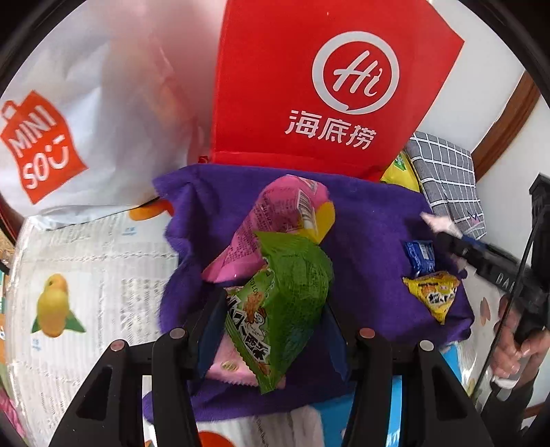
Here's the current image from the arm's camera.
Based on this photo, what's the distance between point column 358, row 277 and point column 288, row 124 in mm? Return JSON.
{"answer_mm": 162}
Is point column 278, row 246 more than 200 millimetres from where the picture was taken? Return JSON.
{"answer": false}
Tell me the distance between the camera and point column 367, row 272. (in mm) Return JSON.
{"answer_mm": 204}
Depth check: which is nearer the camera, point column 288, row 124 or point column 358, row 277? Return JSON.
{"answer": "point column 288, row 124"}
Please estimate how far point column 250, row 113 lies from point column 395, row 244. (in mm) Return JSON.
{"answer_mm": 223}
